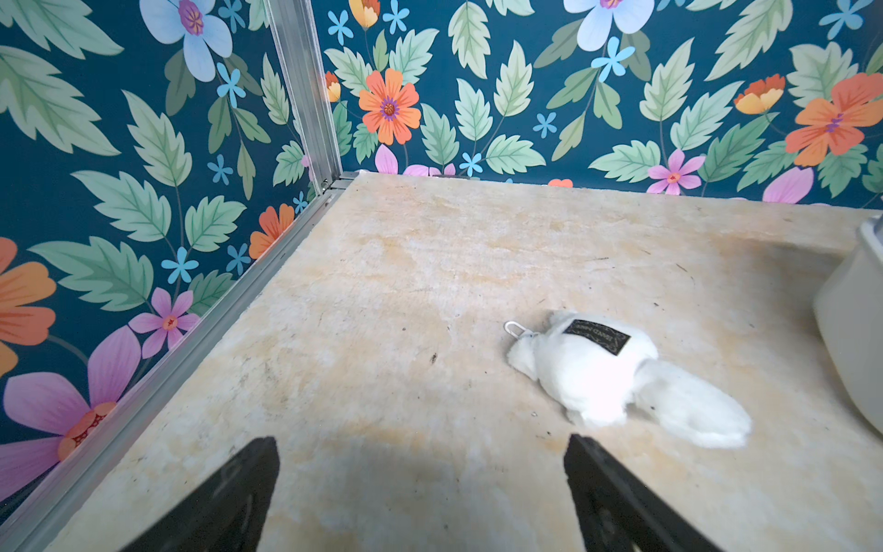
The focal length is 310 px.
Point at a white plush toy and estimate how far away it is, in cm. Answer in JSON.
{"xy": [611, 377], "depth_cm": 16.0}
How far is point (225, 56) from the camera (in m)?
0.304
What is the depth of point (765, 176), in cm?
35.6
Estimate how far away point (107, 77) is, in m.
0.222
